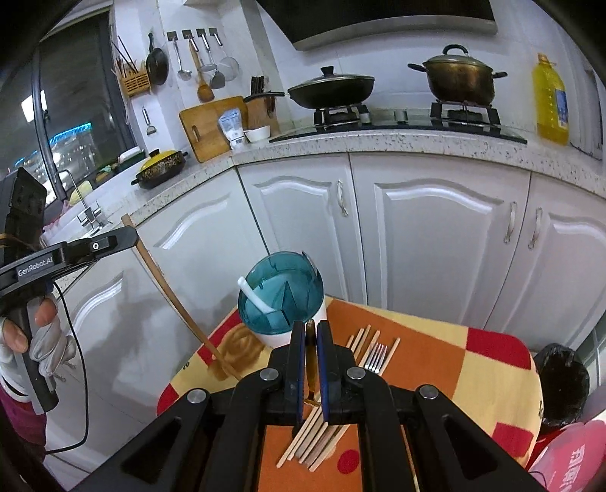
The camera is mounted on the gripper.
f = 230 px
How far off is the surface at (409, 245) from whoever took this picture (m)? About 0.595 meters
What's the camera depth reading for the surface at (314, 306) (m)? About 0.291 meters
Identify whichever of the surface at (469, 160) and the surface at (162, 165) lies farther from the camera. The surface at (162, 165)
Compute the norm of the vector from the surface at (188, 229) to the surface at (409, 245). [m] About 0.684 meters
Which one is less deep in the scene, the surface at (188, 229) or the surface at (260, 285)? The surface at (260, 285)
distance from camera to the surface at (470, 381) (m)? About 0.245 meters
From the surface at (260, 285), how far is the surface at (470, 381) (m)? About 0.353 meters
